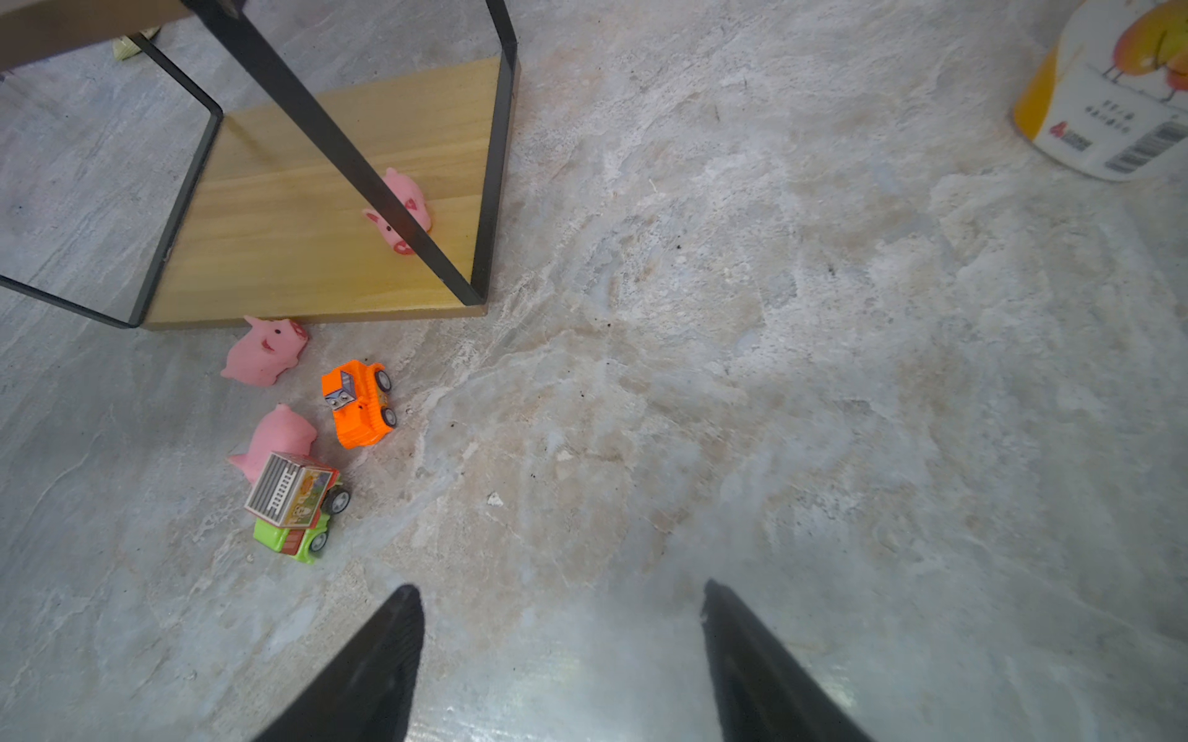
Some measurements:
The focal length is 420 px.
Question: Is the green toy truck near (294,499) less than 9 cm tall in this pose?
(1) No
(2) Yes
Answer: 2

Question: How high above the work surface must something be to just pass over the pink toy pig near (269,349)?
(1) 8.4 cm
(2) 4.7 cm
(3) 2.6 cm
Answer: 3

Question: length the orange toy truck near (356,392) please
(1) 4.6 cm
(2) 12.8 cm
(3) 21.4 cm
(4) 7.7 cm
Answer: 1

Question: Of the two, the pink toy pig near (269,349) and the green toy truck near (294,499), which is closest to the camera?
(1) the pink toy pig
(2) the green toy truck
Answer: 2

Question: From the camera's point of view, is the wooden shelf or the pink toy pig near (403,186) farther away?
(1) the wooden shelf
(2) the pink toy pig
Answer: 1

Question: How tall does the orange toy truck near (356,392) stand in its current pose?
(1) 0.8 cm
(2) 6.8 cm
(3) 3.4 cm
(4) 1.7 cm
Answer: 3

